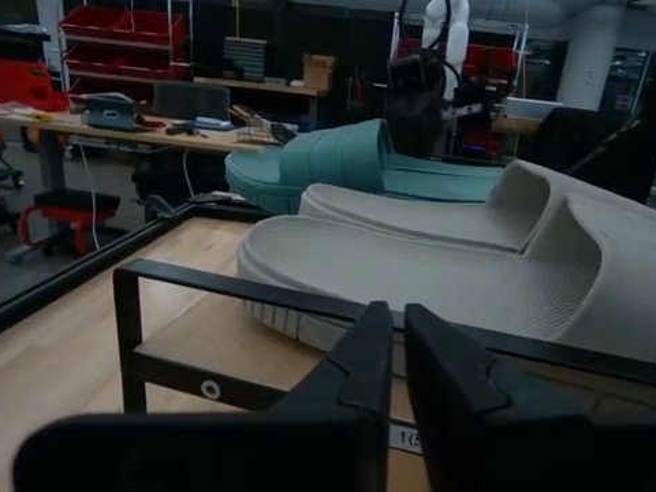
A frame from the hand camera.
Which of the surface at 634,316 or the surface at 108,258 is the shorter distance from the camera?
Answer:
The surface at 634,316
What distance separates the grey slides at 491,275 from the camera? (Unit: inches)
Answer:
7.5 inches
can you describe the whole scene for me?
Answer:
a black gripper is in front of a rack with a black metal rail, holding light grey slide sandals with teal ones behind them. the rack sits by a light wooden surface with a black edge. in the background there's a dim workshop with cluttered benches, red bins on shelves and a white robot arm.
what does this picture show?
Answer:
a robot gripper up close to some grey and teal slide sandals on a rack in a workshop.
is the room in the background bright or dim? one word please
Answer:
dim
